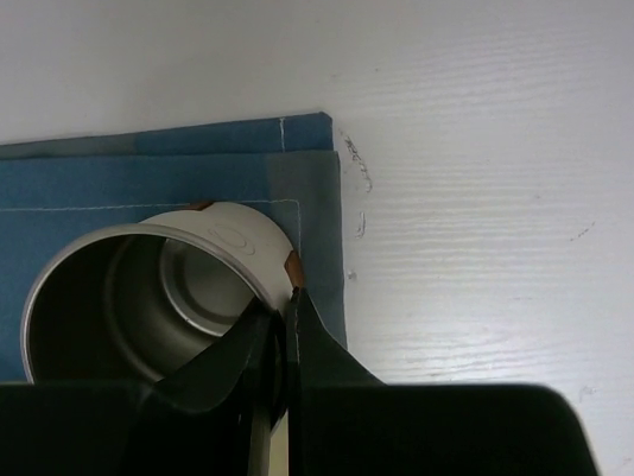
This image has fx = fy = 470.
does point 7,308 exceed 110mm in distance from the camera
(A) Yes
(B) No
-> A
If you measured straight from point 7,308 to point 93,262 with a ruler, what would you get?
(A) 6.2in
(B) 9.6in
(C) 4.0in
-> C
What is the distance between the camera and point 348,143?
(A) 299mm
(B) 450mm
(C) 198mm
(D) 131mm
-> C
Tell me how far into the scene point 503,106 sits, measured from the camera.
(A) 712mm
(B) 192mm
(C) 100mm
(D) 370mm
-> B
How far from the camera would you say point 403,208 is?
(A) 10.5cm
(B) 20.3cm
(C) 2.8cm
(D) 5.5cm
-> B
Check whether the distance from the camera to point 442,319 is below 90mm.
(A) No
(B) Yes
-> A
